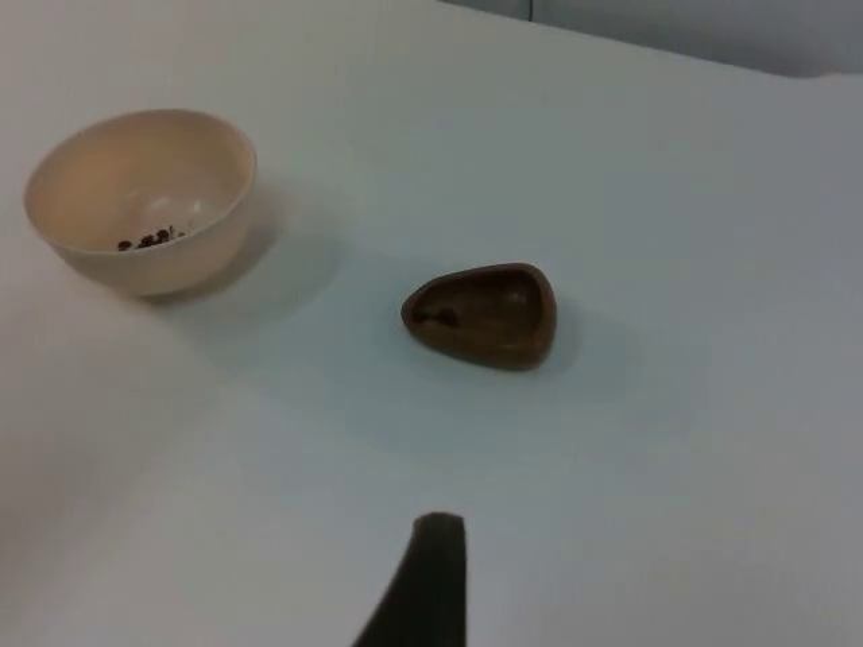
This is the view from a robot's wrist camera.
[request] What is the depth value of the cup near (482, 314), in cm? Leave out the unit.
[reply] 51.7
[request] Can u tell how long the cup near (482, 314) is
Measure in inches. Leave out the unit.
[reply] 3.7
